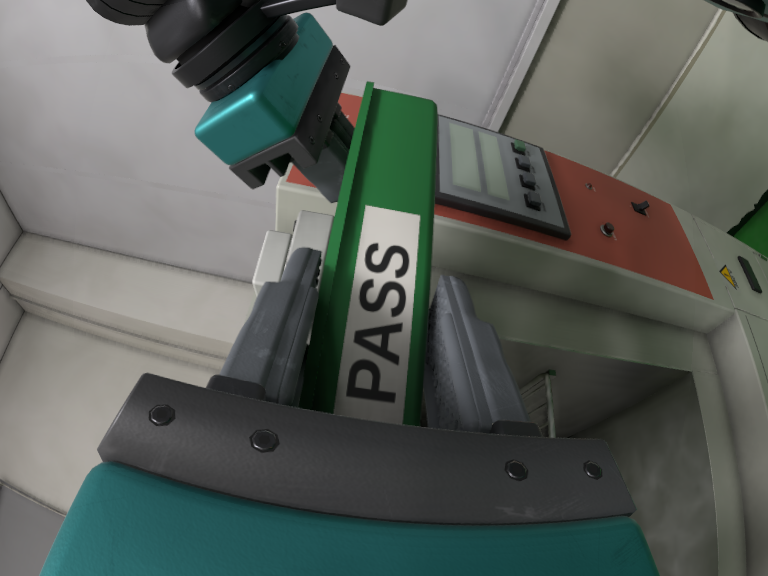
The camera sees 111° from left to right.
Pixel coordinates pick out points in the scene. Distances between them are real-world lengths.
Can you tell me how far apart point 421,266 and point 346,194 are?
41 mm

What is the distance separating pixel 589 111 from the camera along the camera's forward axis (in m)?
0.819

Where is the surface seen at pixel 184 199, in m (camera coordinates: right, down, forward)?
(-0.678, -0.301, 1.206)

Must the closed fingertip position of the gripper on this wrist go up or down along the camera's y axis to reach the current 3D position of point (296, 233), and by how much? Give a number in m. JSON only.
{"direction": "up", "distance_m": 0.033}

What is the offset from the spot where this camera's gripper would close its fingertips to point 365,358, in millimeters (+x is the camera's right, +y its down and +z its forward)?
(-2, 21, -26)

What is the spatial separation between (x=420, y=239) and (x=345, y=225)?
0.029m

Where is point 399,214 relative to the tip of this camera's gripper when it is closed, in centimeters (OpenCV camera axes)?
(1.0, -3.1, 0.1)

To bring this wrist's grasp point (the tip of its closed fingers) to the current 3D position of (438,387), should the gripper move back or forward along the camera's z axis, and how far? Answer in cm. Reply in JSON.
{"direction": "back", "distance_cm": 3.3}

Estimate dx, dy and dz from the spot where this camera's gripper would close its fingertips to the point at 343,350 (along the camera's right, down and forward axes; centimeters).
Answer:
(-1.0, 1.8, -2.6)

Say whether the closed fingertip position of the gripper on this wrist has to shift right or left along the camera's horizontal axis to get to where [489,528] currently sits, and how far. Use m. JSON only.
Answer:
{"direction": "right", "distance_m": 0.020}

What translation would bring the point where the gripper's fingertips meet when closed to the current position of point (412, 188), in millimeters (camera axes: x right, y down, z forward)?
(16, -44, 9)

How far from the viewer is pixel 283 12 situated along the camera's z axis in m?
0.144

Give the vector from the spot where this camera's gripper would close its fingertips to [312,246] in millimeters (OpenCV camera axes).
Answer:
(-37, -26, 67)

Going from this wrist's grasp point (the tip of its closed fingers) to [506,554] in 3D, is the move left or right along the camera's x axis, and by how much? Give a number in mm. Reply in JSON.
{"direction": "right", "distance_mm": 21}

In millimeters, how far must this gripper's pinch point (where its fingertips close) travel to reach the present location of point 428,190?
50

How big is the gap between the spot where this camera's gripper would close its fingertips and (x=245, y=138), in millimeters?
99

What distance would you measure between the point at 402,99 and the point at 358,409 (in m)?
0.152

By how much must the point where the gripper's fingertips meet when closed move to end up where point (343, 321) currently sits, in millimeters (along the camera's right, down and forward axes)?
(-10, 9, -21)

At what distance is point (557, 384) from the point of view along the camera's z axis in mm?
498

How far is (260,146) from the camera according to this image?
17.8 centimetres
